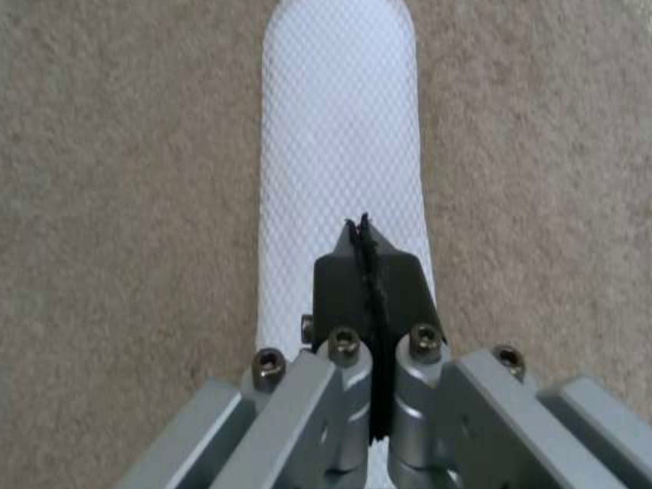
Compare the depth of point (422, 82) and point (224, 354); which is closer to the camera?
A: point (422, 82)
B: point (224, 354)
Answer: B
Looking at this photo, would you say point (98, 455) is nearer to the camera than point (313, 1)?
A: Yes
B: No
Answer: A
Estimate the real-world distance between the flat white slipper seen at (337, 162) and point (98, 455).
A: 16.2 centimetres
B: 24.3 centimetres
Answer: A
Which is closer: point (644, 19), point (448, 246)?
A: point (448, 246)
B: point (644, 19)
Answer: A
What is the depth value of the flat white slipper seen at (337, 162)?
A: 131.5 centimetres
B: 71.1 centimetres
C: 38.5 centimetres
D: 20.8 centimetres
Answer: D
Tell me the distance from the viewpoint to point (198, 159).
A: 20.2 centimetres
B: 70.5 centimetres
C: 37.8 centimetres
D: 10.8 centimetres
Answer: A
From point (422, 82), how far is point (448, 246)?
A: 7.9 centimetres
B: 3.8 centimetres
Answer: A
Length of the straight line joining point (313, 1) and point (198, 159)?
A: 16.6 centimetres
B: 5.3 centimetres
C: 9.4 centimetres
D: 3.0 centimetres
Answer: C
